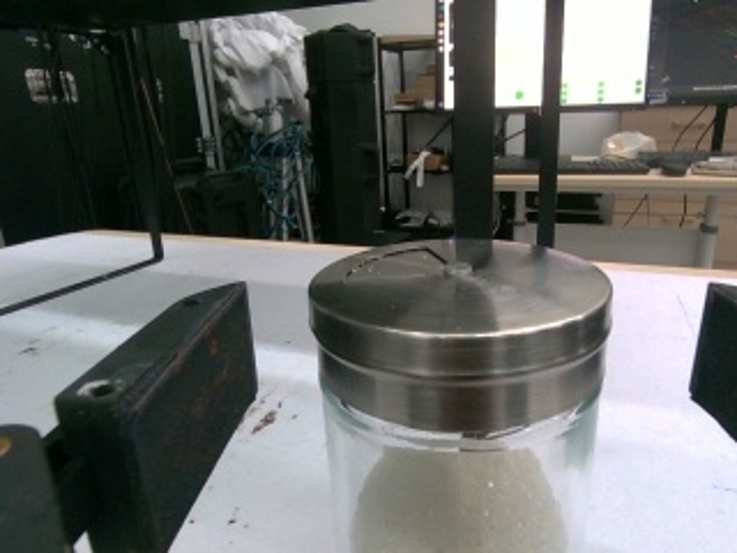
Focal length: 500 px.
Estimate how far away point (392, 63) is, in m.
3.21
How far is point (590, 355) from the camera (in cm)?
7.0
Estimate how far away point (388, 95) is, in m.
3.25
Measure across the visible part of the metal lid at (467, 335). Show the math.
Real size ≈ 4.2 cm
Edges: (316, 335), (606, 335)
Size in pixels = 606 − 316 = 290 px
